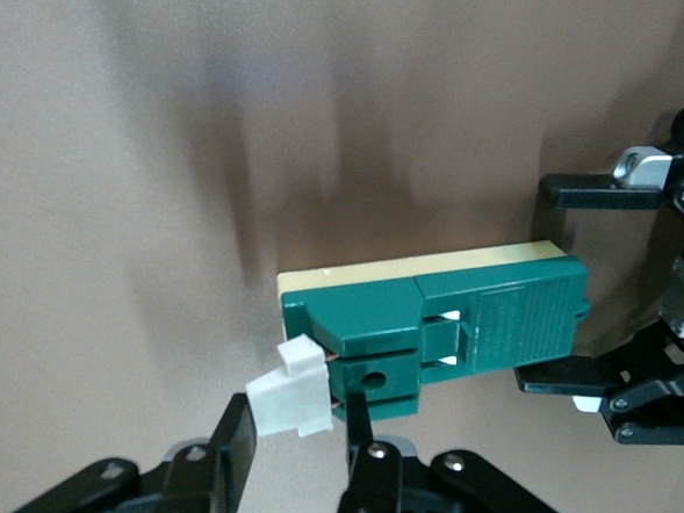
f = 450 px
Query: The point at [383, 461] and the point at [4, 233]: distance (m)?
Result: ~0.153m
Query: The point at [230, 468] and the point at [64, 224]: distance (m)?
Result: ~0.108m
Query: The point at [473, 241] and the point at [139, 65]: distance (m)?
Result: ~0.141m
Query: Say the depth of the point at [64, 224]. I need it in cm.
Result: ~16.1cm
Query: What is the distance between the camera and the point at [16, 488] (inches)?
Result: ~8.4in
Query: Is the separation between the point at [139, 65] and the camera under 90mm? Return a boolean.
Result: false
